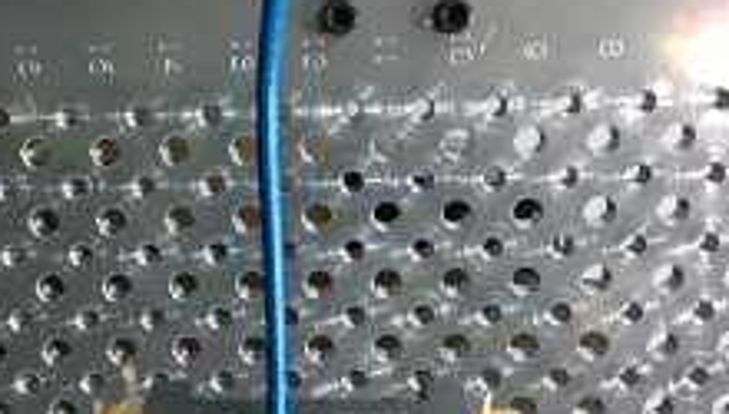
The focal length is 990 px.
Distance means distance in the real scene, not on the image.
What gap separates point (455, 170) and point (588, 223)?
41 millimetres

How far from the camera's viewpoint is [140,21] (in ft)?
0.909

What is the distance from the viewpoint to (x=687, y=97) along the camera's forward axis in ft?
0.933

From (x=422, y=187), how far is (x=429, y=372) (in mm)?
57

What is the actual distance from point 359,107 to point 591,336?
0.097 m

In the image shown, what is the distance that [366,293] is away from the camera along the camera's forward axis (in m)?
0.292

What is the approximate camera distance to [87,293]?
0.290 meters

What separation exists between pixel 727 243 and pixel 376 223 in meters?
0.099

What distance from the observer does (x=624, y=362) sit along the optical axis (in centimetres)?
29.8

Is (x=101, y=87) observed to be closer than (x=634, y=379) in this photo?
Yes

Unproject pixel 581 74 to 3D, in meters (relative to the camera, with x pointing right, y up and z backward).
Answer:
(0.059, 0.036, -0.283)

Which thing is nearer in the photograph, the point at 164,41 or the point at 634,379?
the point at 164,41

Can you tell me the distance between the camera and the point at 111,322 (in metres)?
0.292

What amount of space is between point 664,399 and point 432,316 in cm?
7.5

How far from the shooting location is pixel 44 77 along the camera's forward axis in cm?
27.9

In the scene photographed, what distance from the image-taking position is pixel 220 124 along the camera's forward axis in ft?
0.926

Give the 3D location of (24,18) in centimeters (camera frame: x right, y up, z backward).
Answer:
(-9.4, 5.2, -27.6)

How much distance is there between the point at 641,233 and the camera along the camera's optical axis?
291mm

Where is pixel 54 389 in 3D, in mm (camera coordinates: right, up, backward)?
(-95, -55, -296)

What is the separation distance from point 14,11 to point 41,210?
0.056 m
